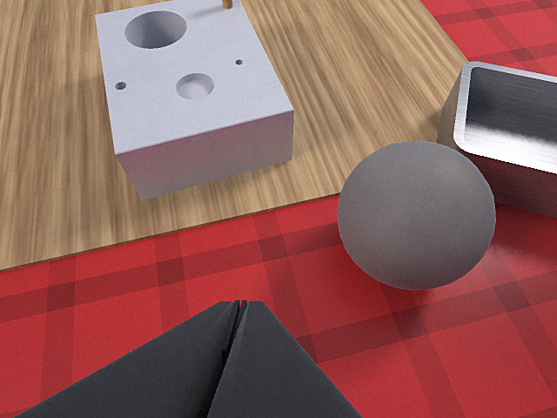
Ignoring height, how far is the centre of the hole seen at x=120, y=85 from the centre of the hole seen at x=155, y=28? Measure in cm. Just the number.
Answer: 5.0
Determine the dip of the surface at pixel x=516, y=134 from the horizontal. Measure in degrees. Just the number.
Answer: 0
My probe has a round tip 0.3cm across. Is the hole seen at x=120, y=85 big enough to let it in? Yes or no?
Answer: Yes.
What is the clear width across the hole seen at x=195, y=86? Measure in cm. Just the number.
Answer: 2.0
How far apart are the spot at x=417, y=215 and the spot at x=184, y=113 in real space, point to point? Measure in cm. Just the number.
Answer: 12.2
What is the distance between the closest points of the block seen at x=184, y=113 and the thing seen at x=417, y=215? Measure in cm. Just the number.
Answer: 4.4
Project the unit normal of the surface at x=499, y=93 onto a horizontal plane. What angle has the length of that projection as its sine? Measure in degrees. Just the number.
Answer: 90
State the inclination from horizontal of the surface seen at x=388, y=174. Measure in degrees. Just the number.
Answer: 33
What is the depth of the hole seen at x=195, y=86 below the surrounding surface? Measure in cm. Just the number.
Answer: 0.4
